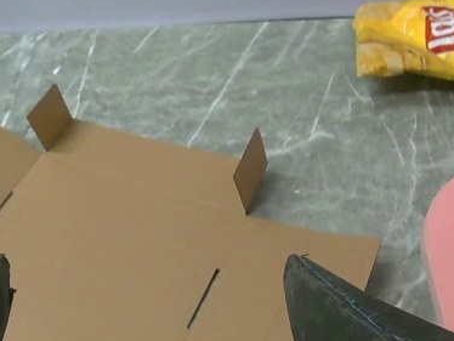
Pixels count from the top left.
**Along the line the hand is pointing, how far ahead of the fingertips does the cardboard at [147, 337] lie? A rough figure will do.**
Approx. 0.09m.

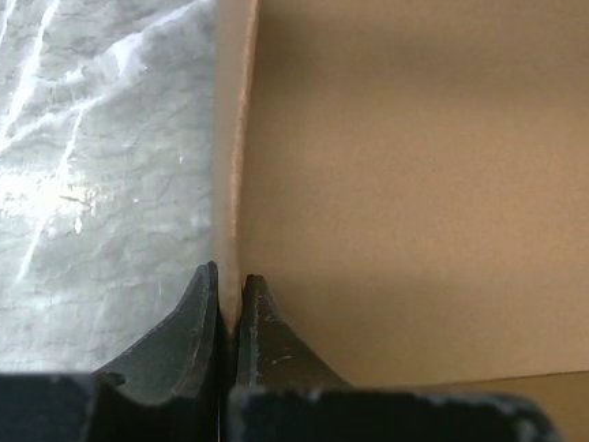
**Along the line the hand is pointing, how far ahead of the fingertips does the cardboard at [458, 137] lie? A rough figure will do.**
Approx. 0.07m.

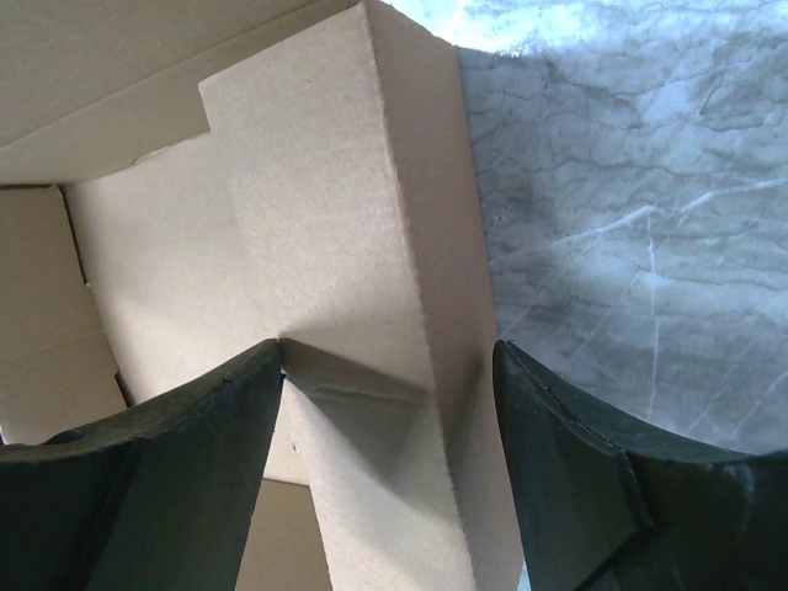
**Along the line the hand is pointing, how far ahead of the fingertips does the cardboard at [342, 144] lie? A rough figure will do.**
Approx. 0.02m.

